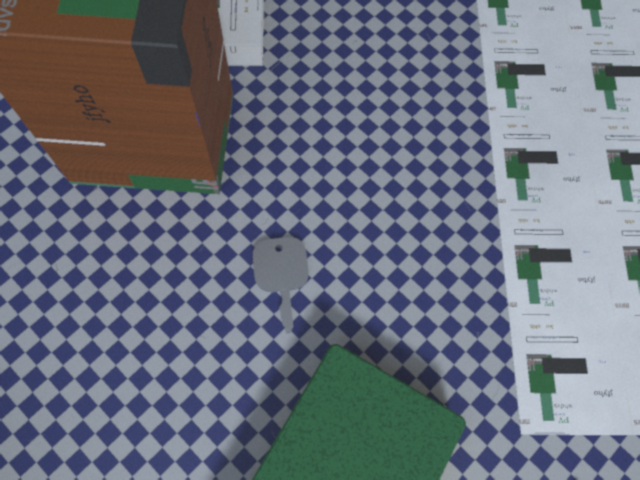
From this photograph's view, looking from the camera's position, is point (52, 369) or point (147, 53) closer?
point (147, 53)

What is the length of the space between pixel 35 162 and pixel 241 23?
13.7 cm

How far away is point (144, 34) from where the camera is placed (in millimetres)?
234

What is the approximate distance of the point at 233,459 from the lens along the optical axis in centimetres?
30.5

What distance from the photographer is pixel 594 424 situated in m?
0.314

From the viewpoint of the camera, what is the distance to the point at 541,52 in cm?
38.9

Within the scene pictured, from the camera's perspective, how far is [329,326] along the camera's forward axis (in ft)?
1.076

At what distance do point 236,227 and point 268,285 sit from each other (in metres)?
0.038

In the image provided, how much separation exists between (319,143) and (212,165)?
0.229 feet

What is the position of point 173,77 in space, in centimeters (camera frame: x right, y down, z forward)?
(-5.6, -6.2, 25.1)

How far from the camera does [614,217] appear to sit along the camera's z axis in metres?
0.353

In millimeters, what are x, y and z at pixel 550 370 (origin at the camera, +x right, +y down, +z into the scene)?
(114, 64, 323)

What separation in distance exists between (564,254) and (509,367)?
0.069 m

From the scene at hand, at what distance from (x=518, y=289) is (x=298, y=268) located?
114 millimetres

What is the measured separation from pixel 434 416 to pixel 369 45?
0.219 m

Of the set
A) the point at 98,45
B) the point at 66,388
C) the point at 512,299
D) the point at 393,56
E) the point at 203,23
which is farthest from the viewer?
the point at 393,56

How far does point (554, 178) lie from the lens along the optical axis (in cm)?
36.0

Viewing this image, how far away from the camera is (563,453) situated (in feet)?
1.014

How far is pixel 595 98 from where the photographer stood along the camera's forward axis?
0.379 metres

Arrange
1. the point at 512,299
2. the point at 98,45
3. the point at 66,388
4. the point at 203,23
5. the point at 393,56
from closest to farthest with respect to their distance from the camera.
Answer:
the point at 98,45 → the point at 203,23 → the point at 66,388 → the point at 512,299 → the point at 393,56

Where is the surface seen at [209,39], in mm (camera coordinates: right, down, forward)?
(-49, -89, 290)

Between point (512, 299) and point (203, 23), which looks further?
point (512, 299)
